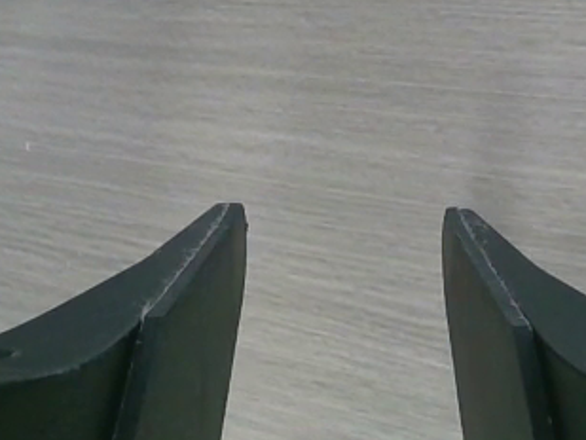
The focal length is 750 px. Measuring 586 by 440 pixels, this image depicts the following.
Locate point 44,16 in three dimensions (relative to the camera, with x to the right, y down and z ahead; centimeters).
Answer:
(-13.6, -11.2, 40.7)

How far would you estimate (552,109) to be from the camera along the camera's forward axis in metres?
0.29

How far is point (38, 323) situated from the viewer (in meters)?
0.09

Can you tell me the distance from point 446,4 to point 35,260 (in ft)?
0.81

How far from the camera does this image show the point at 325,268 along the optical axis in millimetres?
331

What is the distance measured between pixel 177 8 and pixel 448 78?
0.15 m

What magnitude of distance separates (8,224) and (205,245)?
0.32m

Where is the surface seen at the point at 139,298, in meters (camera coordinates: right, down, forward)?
(-0.019, 0.010, 0.097)

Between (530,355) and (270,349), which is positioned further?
(270,349)

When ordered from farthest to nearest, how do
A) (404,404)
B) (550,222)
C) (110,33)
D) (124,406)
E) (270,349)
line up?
(110,33)
(270,349)
(404,404)
(550,222)
(124,406)

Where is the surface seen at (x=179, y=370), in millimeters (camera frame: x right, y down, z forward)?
(-14, 19, 99)

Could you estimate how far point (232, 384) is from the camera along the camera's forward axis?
1.144ft

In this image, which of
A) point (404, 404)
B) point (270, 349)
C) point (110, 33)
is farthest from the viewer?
point (110, 33)

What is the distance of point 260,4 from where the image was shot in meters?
0.35

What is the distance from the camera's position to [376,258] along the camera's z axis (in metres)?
0.32

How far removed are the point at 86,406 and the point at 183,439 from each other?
0.04 metres

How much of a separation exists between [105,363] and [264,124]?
0.28m

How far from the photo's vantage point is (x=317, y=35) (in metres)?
0.34

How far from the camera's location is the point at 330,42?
1.097 ft

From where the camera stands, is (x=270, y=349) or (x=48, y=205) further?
(x=48, y=205)

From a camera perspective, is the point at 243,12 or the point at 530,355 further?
the point at 243,12

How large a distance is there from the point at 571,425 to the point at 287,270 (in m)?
0.28

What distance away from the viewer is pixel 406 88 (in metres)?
0.32
